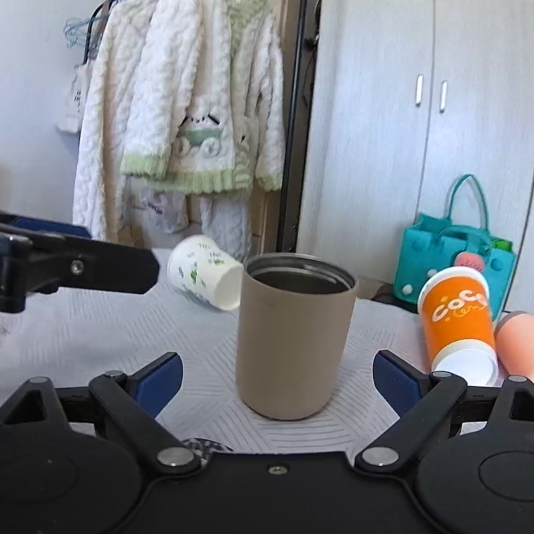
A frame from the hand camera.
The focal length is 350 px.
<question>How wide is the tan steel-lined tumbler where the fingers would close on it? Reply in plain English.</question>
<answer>The tan steel-lined tumbler: about 6.9 centimeters.</answer>
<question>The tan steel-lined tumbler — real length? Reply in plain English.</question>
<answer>11.8 centimeters.</answer>
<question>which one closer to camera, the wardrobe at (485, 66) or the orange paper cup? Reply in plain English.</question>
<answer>The orange paper cup is nearer the lens.</answer>
